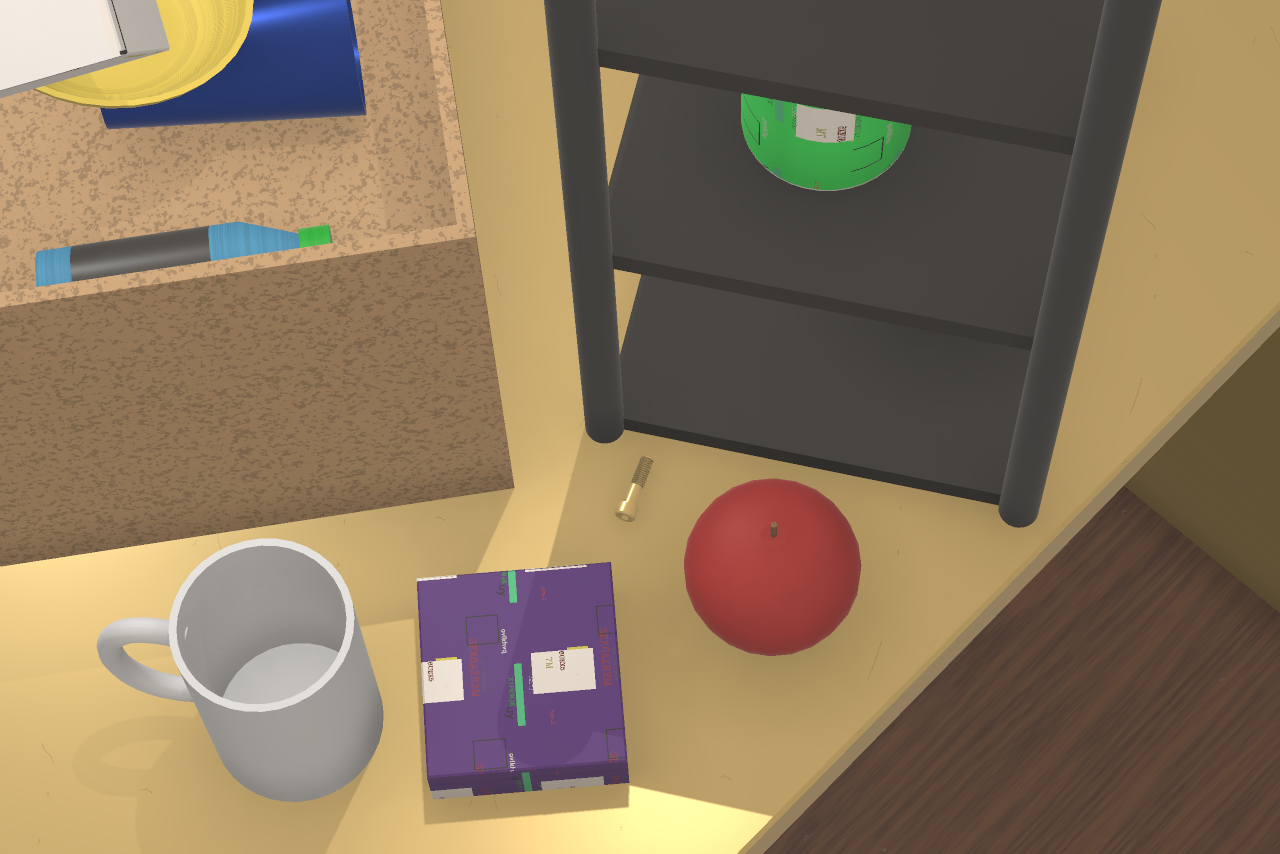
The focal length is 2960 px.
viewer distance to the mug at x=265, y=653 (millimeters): 1223
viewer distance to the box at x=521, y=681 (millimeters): 1189
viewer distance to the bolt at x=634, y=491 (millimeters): 1246
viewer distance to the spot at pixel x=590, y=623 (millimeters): 1199
